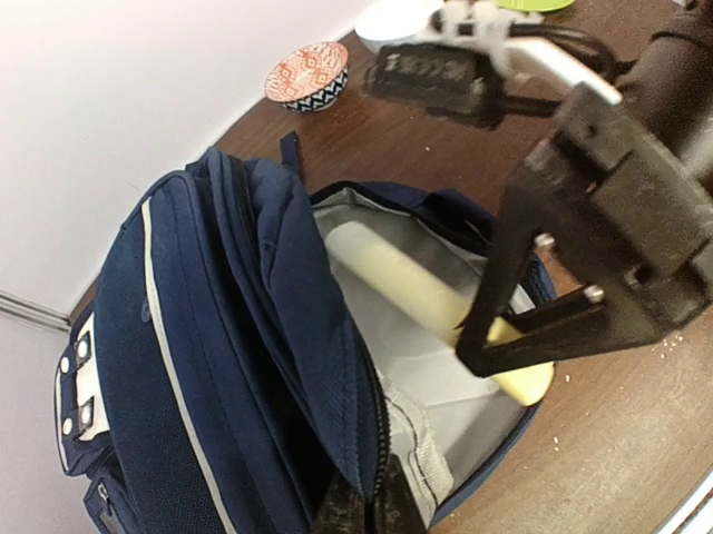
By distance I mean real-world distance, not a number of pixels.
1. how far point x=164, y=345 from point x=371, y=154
31.4 centimeters
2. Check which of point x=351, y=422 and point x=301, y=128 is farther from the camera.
Point x=301, y=128
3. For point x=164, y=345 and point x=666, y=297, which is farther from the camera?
Point x=164, y=345
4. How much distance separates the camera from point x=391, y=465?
8.4 centimeters
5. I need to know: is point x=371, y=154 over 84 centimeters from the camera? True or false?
False
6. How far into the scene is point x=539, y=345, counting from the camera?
11.9 centimeters
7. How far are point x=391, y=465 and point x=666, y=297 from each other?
8.1 centimeters
